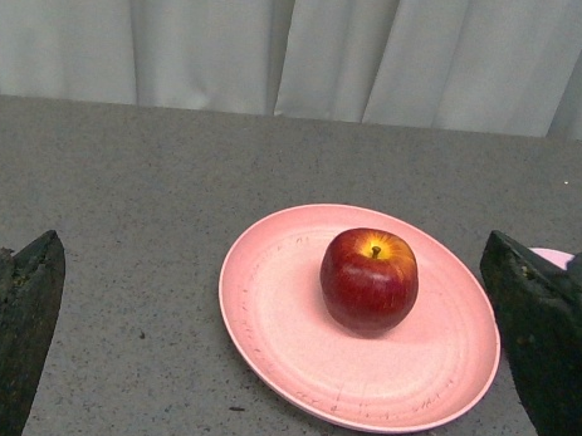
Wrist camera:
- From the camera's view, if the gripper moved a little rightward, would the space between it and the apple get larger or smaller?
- smaller
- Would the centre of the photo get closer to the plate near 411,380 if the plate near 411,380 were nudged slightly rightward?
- no
